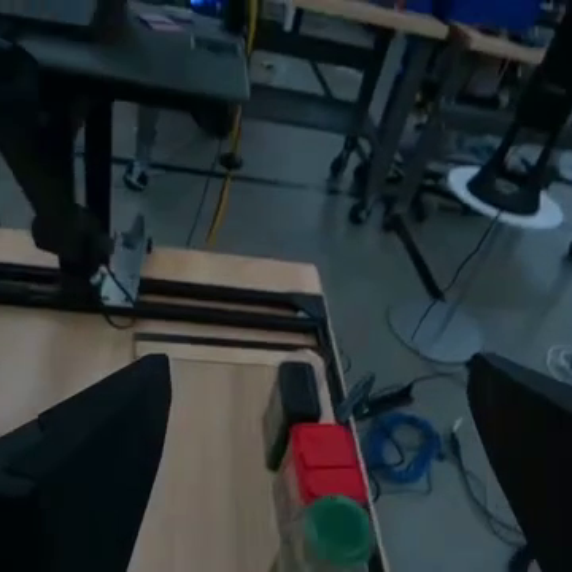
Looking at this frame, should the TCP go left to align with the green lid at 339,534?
no
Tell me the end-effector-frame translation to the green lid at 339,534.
right 1.1 in, then down 7.6 in, then forward 5.6 in
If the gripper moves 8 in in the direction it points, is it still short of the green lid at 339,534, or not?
no
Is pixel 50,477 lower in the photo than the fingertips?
yes
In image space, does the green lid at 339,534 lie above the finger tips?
no
